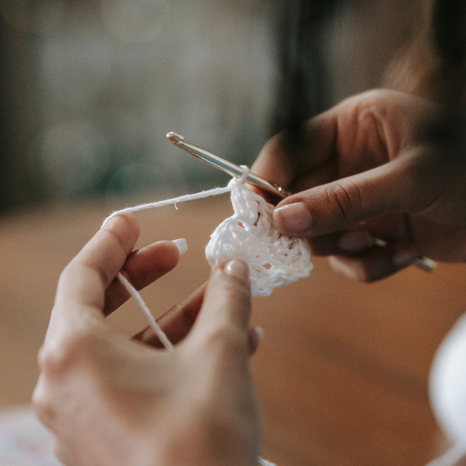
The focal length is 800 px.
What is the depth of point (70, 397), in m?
0.289
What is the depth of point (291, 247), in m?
0.368
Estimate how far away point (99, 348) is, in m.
0.288
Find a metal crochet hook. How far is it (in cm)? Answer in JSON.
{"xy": [261, 184], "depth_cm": 38.1}
